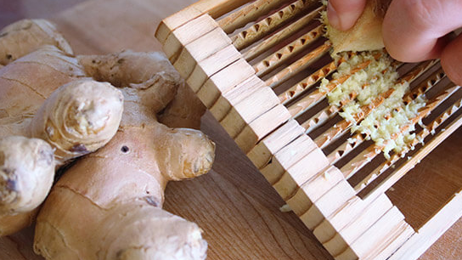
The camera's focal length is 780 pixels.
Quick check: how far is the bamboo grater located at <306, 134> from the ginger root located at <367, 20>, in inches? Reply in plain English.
The bamboo grater located at <306, 134> and the ginger root located at <367, 20> sit about 2.0 inches from each other.
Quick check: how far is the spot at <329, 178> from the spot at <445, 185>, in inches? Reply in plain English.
The spot at <329, 178> and the spot at <445, 185> sit about 2.9 inches from each other.
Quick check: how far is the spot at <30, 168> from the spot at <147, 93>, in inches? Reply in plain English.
The spot at <30, 168> and the spot at <147, 93> sit about 2.9 inches from each other.
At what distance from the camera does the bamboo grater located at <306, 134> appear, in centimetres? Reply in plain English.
The bamboo grater located at <306, 134> has a depth from the camera of 29.0 centimetres.
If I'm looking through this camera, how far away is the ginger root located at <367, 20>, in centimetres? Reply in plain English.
The distance from the camera to the ginger root located at <367, 20> is 30.4 centimetres.
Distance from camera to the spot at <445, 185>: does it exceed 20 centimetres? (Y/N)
Y.
